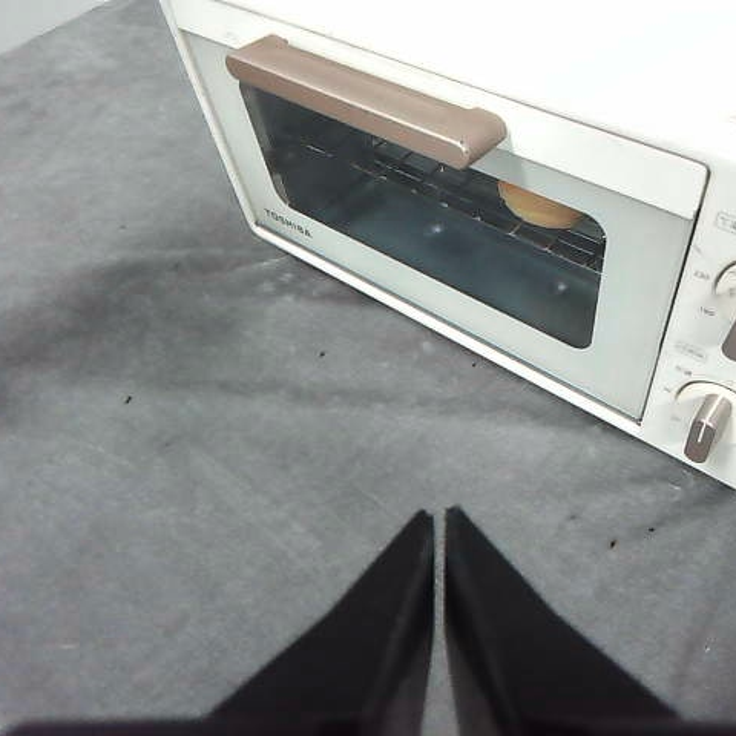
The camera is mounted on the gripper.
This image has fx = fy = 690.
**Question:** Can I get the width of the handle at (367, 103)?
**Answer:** about 1.0 in

